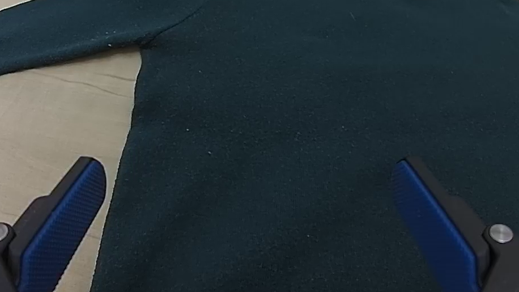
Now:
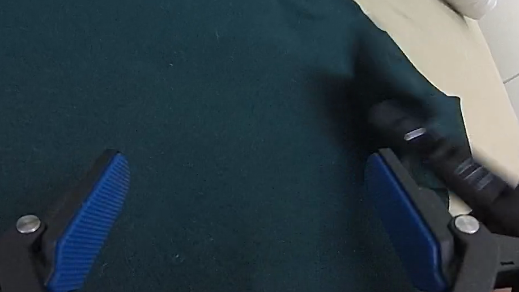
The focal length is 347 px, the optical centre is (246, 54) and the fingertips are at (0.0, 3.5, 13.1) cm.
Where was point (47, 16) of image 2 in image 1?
[250, 26]
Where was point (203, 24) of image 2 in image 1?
[343, 12]
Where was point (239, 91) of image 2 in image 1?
[377, 42]
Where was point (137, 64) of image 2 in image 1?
[307, 38]
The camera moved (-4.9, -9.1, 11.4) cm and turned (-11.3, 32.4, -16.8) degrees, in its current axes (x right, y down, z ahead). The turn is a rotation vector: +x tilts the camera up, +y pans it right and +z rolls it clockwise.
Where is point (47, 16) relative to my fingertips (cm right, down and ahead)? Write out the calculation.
In image 1: (250, 26)
Lens distortion: large, but it has little effect on this depth
With the camera's turn undone = (250, 26) rotated by (11.3, -32.4, 16.8) degrees = (52, -87)
Parallax in y = -87 - 16 = -103 px
Pixels from centre = -87 - 54 = -141 px
Depth = (focal length · move down - pixels from centre · move ahead) / parallax = (347 · (-9.1) - (-141) · 11.4) / (-103) = (-3157.7 - (-1607.4)) / (-103) = -1550.3 / (-103) = 15.1 cm
Right of the camera ≈ -9.9 cm
Down from the camera ≈ -1.9 cm
From the fingertips = (right, down, depth) - fingertips = (-9.9, -1.9, 15.1) - (0.0, 3.5, 13.1) = (-9.9, -5.4, 2.0) cm
Between the fingers? no
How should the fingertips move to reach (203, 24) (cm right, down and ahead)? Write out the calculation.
In image 1: (343, 12)
Lens distortion: small
With the camera's turn undone = (343, 12) rotated by (11.3, -32.4, 16.8) degrees = (163, -59)
Parallax in y = -59 - 24 = -83 px
Pixels from centre = -59 - 54 = -113 px
Depth = (focal length · move down - pixels from centre · move ahead) / parallax = (347 · (-9.1) - (-113) · 11.4) / (-83) = (-3157.7 - (-1288.2)) / (-83) = -1869.5 / (-83) = 22.5 cm
Right of the camera = (x - centre x) · depth / focal length = (203 - 246) · 22.5 / 347 = -2.8 cm
Down from the camera = (y - centre y) · depth / focal length = (24 - 54) · 22.5 / 347 = -1.9 cm
From the fingertips = (right, down, depth) - fingertips = (-2.8, -1.9, 22.5) - (0.0, 3.5, 13.1) = (-2.8, -5.4, 9.4) cm
Between the fingers? no
